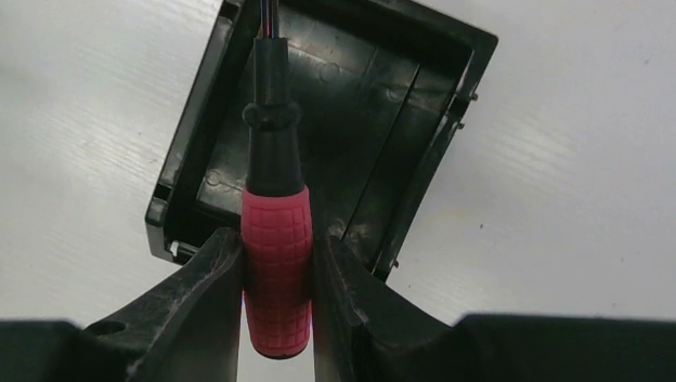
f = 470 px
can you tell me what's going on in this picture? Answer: a gripper is holding a red and black handled tool, probably a screwdriver, over a shallow black tray on a pale surface.
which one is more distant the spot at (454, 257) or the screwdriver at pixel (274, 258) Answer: The spot at (454, 257) lies farther out.
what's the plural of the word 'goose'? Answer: the plural of goose is geese.
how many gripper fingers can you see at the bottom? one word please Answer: two
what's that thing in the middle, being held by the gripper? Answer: it looks like a screwdriver with a red and black handle.
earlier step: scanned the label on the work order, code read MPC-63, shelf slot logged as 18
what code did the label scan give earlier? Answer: the label scan gave the code MPC-63.
